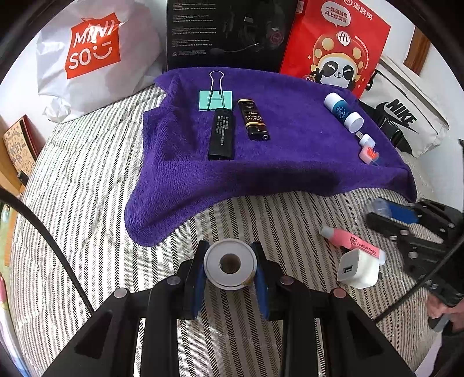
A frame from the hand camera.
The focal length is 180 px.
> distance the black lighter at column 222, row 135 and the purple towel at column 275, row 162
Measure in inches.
2.6 in
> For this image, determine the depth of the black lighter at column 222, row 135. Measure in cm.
16.3 cm
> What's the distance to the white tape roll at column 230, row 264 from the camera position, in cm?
10.0 cm
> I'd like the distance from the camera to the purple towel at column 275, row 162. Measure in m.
0.125 m
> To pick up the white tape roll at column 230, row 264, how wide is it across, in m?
0.030 m
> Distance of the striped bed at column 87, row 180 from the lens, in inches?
5.6 in
